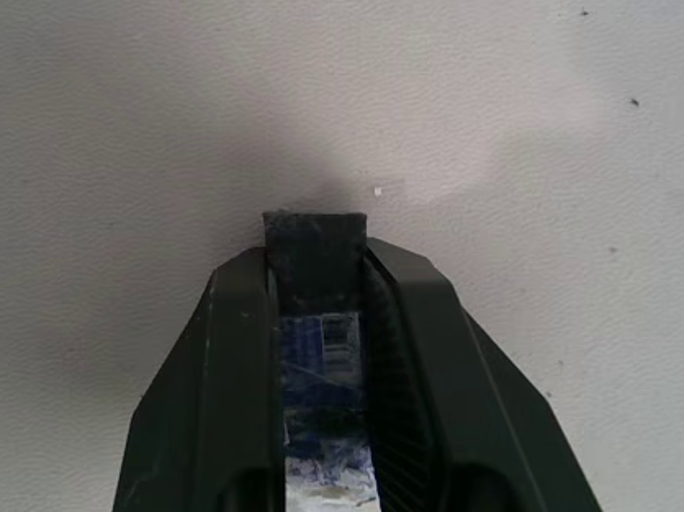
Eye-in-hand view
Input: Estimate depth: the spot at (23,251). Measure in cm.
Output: I'd estimate 9.5 cm.
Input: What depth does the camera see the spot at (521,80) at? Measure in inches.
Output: It's about 4.3 in away.
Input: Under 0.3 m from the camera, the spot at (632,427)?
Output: yes
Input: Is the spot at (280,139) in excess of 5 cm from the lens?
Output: yes
